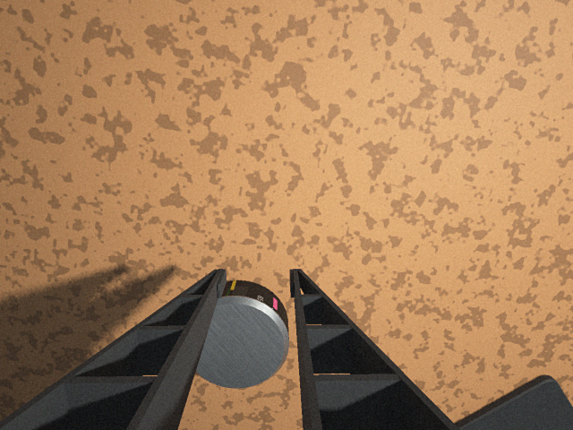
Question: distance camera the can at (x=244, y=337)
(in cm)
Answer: 24.6 cm.

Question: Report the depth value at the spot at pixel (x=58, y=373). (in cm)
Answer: 29.2 cm.

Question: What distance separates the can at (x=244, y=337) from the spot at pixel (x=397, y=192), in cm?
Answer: 16.6 cm.

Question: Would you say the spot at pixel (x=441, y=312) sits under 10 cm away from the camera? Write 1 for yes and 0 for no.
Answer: 0

